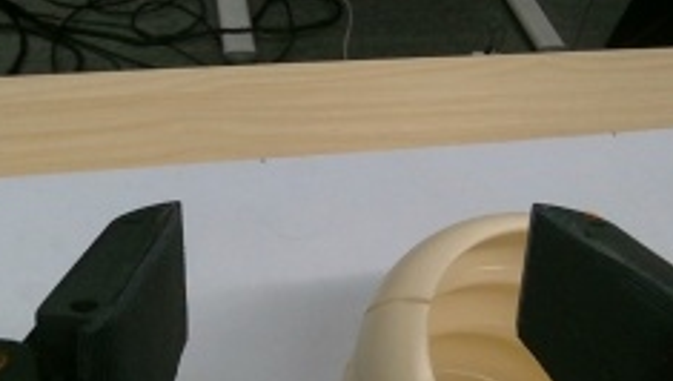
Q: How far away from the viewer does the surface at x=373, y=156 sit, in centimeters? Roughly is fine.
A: 32 centimeters
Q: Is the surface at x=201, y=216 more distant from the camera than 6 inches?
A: Yes
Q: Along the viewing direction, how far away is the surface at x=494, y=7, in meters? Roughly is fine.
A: 1.64 meters
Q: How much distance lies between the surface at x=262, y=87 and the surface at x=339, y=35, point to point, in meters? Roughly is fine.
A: 1.16 meters
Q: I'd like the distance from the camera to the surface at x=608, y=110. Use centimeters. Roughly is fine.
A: 40 centimeters
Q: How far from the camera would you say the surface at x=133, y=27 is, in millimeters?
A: 1414 millimeters
